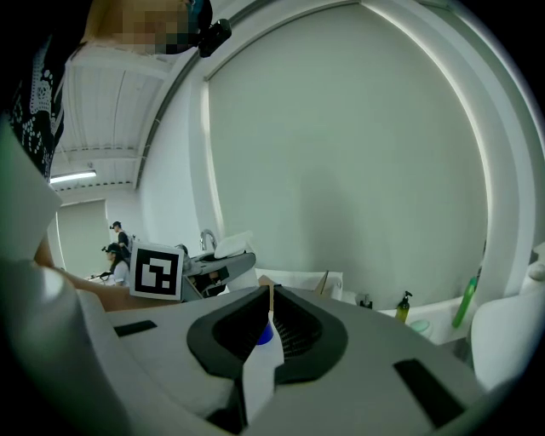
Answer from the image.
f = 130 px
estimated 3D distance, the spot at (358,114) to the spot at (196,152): 1004 millimetres
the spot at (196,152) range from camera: 790 millimetres
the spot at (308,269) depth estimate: 646 millimetres
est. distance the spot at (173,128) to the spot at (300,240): 1512 millimetres
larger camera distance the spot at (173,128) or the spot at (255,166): the spot at (173,128)
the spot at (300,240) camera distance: 644 millimetres
